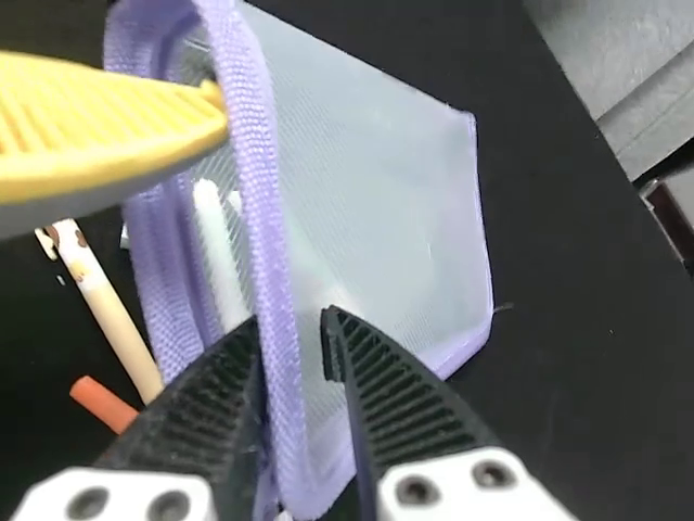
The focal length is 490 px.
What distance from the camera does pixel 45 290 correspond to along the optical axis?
0.667 ft

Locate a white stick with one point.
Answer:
(218, 262)

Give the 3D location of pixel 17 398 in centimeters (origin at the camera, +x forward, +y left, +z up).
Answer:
(18.8, 12.4, -5.4)

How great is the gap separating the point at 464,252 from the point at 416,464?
0.761 ft

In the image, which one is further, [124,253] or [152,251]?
[124,253]

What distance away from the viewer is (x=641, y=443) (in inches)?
12.38

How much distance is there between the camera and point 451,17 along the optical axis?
1.171 ft

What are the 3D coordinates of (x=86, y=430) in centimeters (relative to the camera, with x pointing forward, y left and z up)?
(19.5, 10.1, -6.9)

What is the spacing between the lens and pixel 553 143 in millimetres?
363

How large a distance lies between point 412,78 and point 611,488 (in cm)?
28.2

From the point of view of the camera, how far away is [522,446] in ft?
0.911

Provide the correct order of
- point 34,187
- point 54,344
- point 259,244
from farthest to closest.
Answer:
point 54,344, point 259,244, point 34,187

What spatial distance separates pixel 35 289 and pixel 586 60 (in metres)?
0.454

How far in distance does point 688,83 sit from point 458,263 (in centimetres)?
28.3

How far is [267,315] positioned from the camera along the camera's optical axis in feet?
0.363

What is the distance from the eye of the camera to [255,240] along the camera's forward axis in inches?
4.31

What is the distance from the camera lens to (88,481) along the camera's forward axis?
73 mm

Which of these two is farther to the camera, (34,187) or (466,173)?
(466,173)
